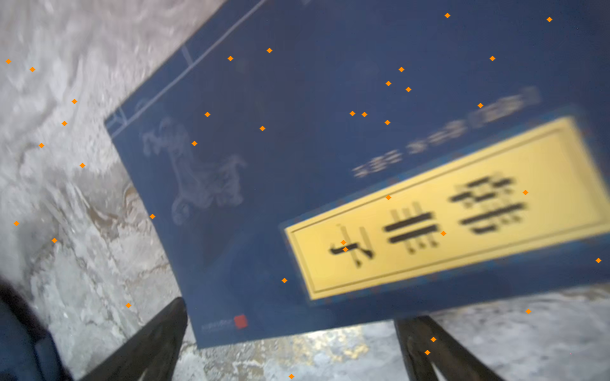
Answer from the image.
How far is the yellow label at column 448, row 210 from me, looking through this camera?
Roughly 7.2 cm
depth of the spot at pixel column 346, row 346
Roughly 10.7 cm
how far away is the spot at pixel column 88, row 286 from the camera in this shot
Roughly 17.1 cm
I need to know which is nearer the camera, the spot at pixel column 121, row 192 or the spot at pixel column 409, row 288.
The spot at pixel column 409, row 288
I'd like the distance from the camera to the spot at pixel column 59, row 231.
Roughly 16.8 cm
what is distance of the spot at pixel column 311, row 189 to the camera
Roughly 8.9 cm
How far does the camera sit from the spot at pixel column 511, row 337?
Roughly 8.4 cm
